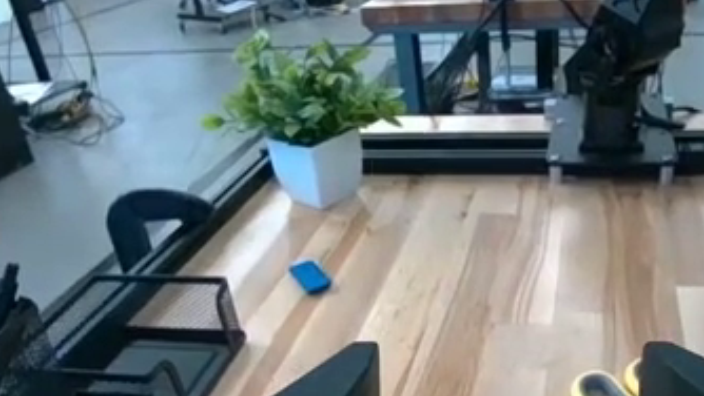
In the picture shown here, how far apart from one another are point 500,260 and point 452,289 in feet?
0.185

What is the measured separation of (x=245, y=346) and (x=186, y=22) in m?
5.527

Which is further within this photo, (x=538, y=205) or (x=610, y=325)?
(x=538, y=205)

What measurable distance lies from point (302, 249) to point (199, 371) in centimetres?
17.2

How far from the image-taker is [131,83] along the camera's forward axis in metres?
4.800

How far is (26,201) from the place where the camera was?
318.0 cm

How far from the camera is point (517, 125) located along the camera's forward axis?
30.78 inches

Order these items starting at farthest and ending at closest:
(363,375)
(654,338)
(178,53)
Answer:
(178,53), (654,338), (363,375)

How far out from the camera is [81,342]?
1.622 feet

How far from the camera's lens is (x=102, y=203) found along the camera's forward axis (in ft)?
9.954

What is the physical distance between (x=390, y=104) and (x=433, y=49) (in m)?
1.690

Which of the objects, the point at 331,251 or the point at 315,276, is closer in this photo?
the point at 315,276

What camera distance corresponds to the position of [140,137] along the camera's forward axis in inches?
148.52

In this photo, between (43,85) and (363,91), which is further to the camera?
(43,85)

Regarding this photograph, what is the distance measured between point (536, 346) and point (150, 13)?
5.805 meters

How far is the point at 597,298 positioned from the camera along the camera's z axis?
47.5 centimetres

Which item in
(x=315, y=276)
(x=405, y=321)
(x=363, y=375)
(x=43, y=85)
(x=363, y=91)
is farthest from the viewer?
(x=43, y=85)

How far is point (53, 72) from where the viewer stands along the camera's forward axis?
464.5 centimetres

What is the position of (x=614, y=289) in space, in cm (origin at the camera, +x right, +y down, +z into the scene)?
(19.5, 6.8, 48.2)

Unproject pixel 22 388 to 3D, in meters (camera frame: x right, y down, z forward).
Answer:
(-0.172, 0.102, 0.384)

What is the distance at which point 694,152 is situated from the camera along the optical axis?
2.069 feet

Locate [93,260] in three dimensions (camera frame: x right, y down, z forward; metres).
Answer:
(-0.895, 0.227, 2.566)

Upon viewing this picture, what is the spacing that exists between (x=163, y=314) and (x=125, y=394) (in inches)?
5.77
